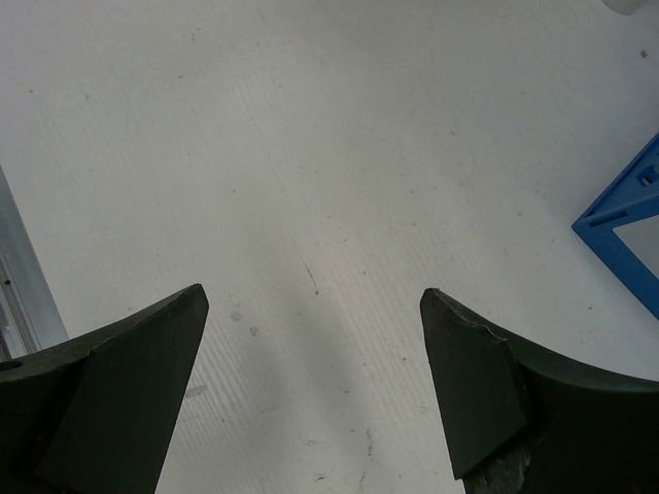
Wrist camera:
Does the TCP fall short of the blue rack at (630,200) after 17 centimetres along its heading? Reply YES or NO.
NO.
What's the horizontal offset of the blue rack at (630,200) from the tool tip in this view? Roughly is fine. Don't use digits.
Right twenty centimetres.
